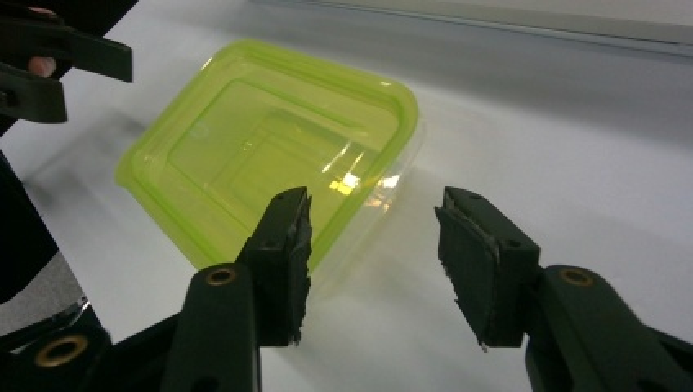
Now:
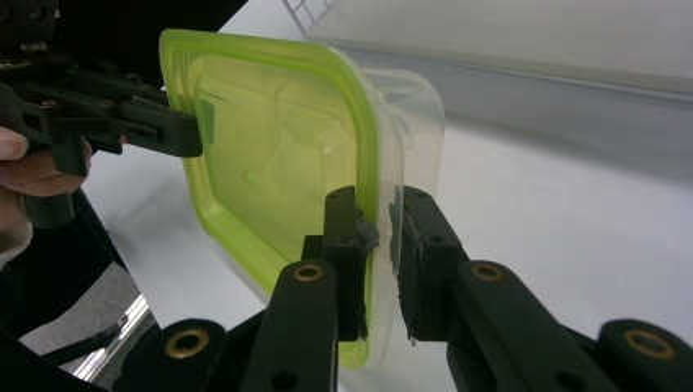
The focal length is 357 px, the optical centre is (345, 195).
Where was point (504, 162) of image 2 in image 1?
[433, 111]
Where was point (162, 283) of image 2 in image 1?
[89, 250]
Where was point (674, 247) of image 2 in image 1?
[584, 187]
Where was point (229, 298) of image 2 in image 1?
[157, 260]
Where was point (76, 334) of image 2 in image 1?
[32, 316]
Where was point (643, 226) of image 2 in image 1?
[558, 168]
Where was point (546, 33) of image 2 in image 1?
out of view
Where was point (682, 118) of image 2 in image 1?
[602, 61]
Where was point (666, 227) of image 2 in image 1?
[578, 169]
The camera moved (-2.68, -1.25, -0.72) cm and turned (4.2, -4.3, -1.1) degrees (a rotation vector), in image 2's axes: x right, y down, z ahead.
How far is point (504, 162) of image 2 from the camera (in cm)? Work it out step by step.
Same point in image 1: (433, 111)
Lens distortion: small
Corrected for the turn = (433, 111) rotated by (-4.2, 4.3, 1.1) degrees = (462, 139)
Parallax in x = 462 − 504 = -42 px
Pixels from centre = 462 − 345 = 117 px
Depth = (focal length × move right − pixels from centre × move ahead) / parallax = (357 × (-2.68) − 117 × (-0.72)) / (-42) = (-956.76 − (-84.24)) / (-42) = -872.52 / (-42) = 20.8 cm
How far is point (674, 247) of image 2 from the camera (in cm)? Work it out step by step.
Same point in image 1: (584, 187)
Lens distortion: small
Corrected for the turn = (584, 187) rotated by (-4.2, 4.3, 1.1) degrees = (625, 219)
Parallax in x = 625 − 674 = -49 px
Pixels from centre = 625 − 345 = 280 px
Depth = (focal length × move right − pixels from centre × move ahead) / parallax = (357 × (-2.68) − 280 × (-0.72)) / (-49) = (-956.76 − (-201.6)) / (-49) = -755.16 / (-49) = 15.4 cm
